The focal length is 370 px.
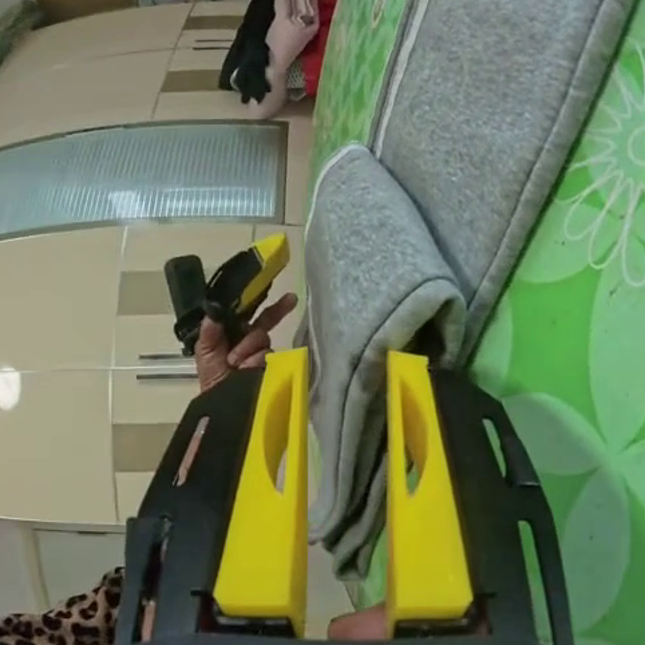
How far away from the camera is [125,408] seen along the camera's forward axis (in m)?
1.139

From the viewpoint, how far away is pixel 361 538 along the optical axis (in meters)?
0.320

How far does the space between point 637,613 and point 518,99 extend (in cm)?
21.8

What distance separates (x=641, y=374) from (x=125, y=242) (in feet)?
4.829

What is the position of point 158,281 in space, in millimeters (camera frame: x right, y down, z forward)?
(-576, -160, 1269)

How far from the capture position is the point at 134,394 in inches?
45.47

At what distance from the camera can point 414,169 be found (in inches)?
10.45

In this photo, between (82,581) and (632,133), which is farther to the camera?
(82,581)

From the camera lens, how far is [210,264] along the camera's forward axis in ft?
4.319

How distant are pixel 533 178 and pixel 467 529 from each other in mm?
140

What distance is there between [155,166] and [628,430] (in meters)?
1.629

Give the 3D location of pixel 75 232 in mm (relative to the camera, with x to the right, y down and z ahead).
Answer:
(-924, -377, 1249)

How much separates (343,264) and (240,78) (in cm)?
140.6

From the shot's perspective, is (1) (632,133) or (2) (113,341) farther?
(2) (113,341)

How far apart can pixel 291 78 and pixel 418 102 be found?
125.9 cm

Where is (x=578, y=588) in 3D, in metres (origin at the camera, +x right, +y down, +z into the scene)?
(0.098, 0.096, 0.095)

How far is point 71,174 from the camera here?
1311 millimetres

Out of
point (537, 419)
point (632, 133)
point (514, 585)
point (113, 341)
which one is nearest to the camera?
point (514, 585)

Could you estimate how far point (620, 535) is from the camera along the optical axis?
85 millimetres

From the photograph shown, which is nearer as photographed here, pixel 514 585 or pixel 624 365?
pixel 514 585

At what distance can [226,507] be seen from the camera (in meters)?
0.071

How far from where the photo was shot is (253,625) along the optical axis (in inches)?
2.04

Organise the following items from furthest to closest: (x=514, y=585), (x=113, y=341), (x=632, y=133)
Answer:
(x=113, y=341)
(x=632, y=133)
(x=514, y=585)
